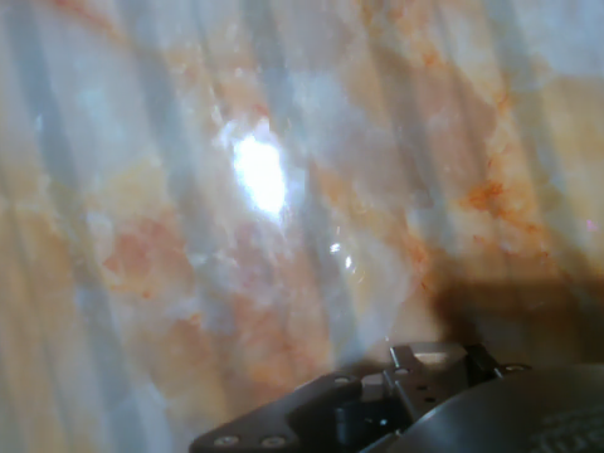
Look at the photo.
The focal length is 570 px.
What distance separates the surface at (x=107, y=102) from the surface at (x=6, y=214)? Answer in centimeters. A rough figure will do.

6 centimeters

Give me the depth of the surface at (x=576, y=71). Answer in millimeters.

213 millimeters

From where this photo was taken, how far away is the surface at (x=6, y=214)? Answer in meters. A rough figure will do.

0.23 meters

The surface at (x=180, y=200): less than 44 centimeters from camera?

yes

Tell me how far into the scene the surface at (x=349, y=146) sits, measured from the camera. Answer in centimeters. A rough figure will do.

22 centimeters

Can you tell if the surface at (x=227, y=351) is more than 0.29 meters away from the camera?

no

